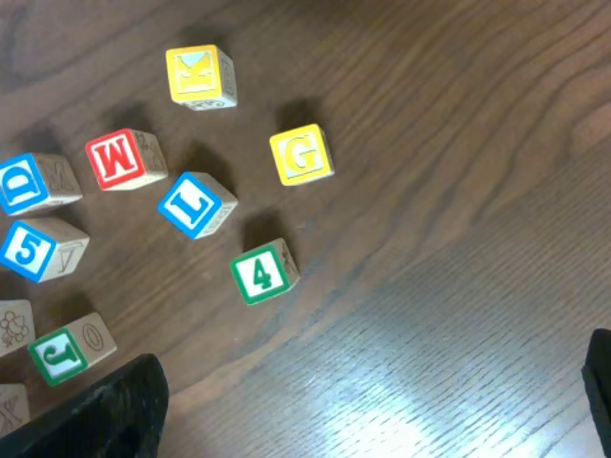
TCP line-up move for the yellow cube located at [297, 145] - 4.0cm to the left, 1.4cm up
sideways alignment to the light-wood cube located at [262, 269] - 6.1cm to the left
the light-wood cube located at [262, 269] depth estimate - 25.0cm
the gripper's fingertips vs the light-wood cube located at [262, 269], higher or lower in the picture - lower
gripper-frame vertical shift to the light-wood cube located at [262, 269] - 5.6cm down
